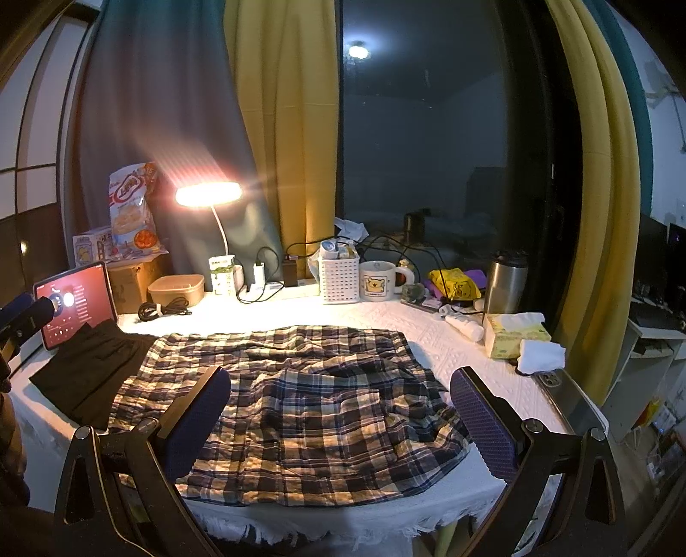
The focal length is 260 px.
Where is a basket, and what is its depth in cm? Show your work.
Position in the image: (339, 275)
Edge pixels: (338, 259), (339, 303)
Size in pixels = sqrt((339 - 338)**2 + (303 - 259)**2) = 44 px
True size ~ 11.1 cm
Depth = focal length * true size / size in pixels = 260 * 11.1 / 44 = 65.6 cm
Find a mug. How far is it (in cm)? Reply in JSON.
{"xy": [377, 275], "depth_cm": 65.3}
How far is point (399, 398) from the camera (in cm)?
29.3
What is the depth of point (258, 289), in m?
0.703
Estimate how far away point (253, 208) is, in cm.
60.9
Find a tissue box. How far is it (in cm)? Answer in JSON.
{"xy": [501, 343], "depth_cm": 39.8}
